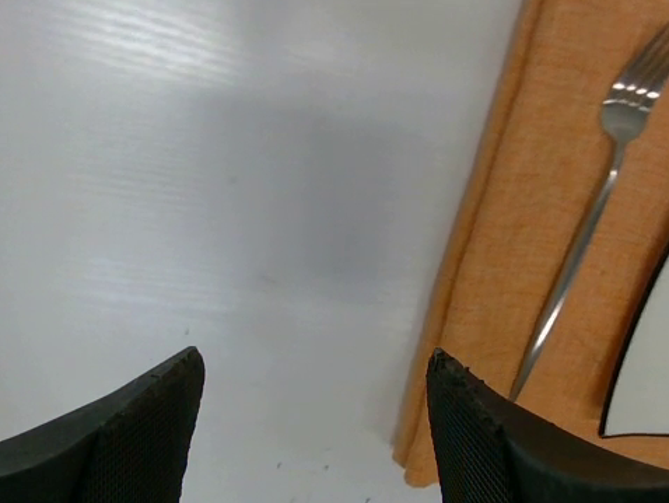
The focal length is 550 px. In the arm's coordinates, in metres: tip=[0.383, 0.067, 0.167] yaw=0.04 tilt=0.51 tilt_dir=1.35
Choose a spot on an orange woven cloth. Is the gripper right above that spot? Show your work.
Orange woven cloth: pixel (595, 6)
Spot straight below the gripper: (282, 216)
Offset right in the image ~ 0.144 m
Offset up in the image ~ 0.100 m
Image right, in the arm's axes = (cos(yaw), sin(yaw)) = (cos(0.04), sin(0.04)) = (0.999, 0.040)
Image up, in the arm's axes = (-sin(yaw), cos(yaw)) = (-0.040, 0.999)
Move = offset right * image right + offset up * image up = 0.144 * (0.999, 0.040) + 0.100 * (-0.040, 0.999) = (0.140, 0.106) m
New position = tip + move = (0.383, 0.067) + (0.140, 0.106) = (0.523, 0.173) m
Distance to move = sqrt(0.140**2 + 0.106**2) = 0.176 m
Lined up (within 0.02 m)? 0.176 >= 0.02, so no
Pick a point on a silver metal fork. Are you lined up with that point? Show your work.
Silver metal fork: pixel (636, 90)
Spot straight below the gripper: (282, 216)
Offset right in the image ~ 0.178 m
Offset up in the image ~ 0.064 m
Image right, in the arm's axes = (cos(yaw), sin(yaw)) = (cos(0.04), sin(0.04)) = (0.999, 0.040)
Image up, in the arm's axes = (-sin(yaw), cos(yaw)) = (-0.040, 0.999)
Move = offset right * image right + offset up * image up = 0.178 * (0.999, 0.040) + 0.064 * (-0.040, 0.999) = (0.175, 0.071) m
New position = tip + move = (0.383, 0.067) + (0.175, 0.071) = (0.558, 0.138) m
Distance to move = sqrt(0.175**2 + 0.071**2) = 0.189 m
Lined up (within 0.02 m)? 0.189 >= 0.02, so no
